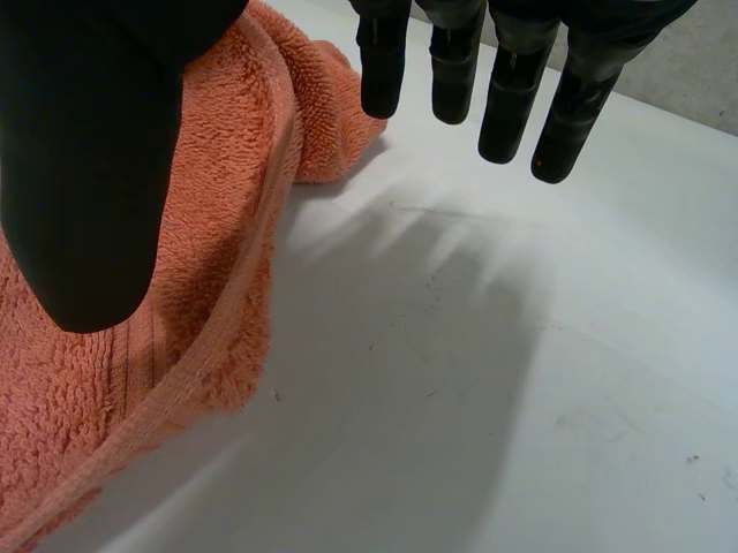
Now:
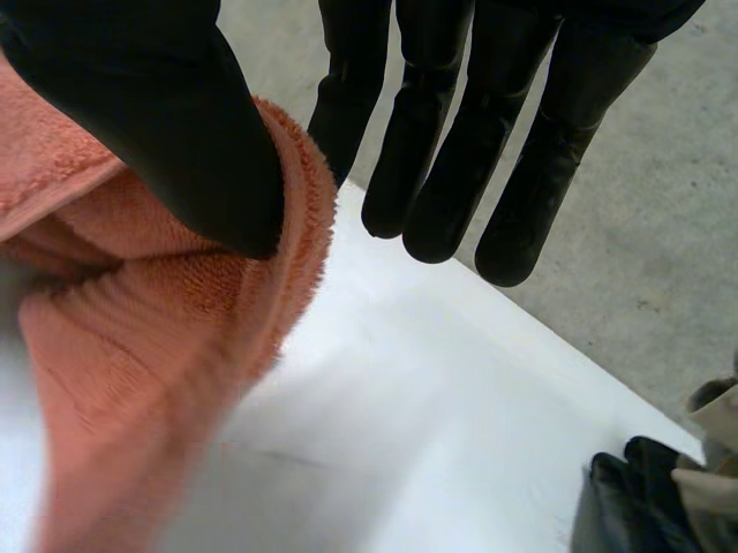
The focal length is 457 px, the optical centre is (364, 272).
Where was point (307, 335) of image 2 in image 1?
[411, 122]
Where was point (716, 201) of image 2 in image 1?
out of view
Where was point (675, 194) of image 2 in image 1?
out of view
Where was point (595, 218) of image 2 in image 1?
out of view
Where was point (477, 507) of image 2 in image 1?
[659, 243]
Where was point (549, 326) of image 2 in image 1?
[665, 108]
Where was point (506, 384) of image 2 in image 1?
[642, 151]
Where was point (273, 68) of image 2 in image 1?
out of view
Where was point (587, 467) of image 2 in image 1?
out of view
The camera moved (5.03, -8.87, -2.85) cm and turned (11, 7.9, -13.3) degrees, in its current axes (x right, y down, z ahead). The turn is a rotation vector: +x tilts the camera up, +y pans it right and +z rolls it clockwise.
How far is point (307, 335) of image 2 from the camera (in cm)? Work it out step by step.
Same point in image 1: (411, 122)
Lens distortion: small
With the camera's turn undone = (411, 122) rotated by (-11, -7.9, 13.3) degrees = (369, 222)
Disparity in y = 222 - 335 = -113 px
Pixels from centre = 222 - 272 = -50 px
Depth = (focal length × move down - pixels from centre × move ahead) / disparity = (457 × (-8.87) - (-50) × (-2.85)) / (-113) = (-4053.59 - 142.5) / (-113) = -4196.09 / (-113) = 37.1 cm
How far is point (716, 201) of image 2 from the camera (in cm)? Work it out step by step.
Same point in image 1: out of view, so can't triangulate
Depth by eye ≈ 55.1 cm
